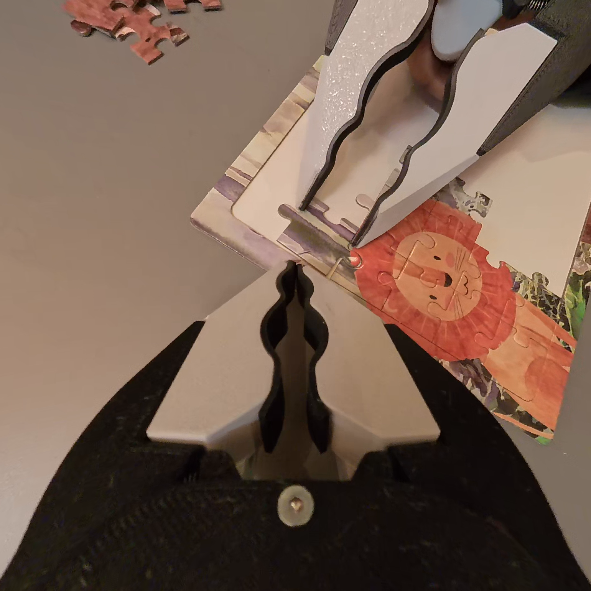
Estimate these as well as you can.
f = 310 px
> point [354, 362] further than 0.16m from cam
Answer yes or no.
no
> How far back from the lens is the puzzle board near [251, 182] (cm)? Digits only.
16.5
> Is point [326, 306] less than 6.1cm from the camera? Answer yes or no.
no
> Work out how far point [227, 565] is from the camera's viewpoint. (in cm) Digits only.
4.4
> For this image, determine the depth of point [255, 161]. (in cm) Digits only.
16.8
